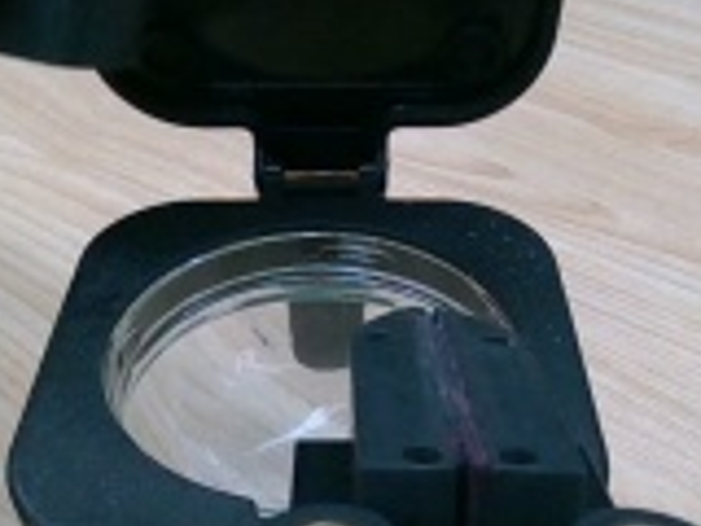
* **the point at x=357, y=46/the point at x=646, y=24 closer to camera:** The point at x=357, y=46
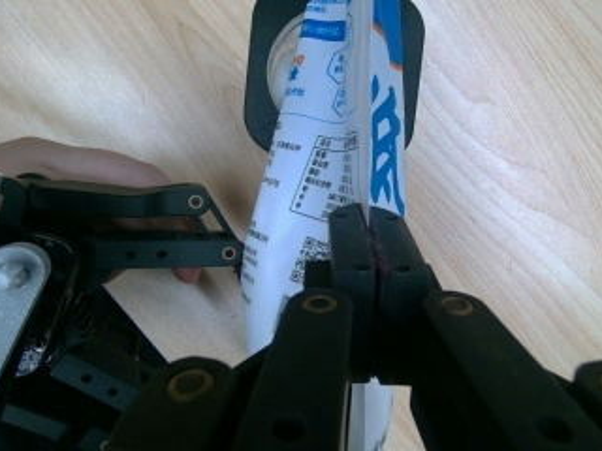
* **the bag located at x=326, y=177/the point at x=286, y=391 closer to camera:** The point at x=286, y=391
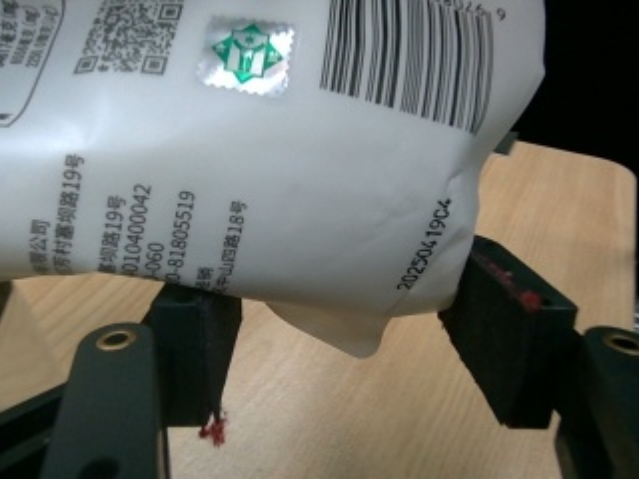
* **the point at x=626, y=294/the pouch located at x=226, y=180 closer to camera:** The pouch located at x=226, y=180
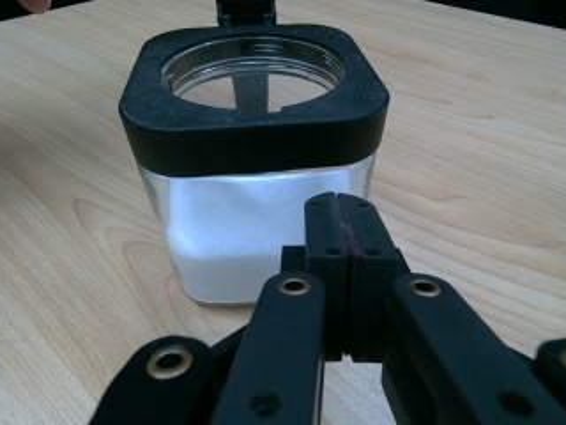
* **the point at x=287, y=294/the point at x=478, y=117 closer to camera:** The point at x=287, y=294
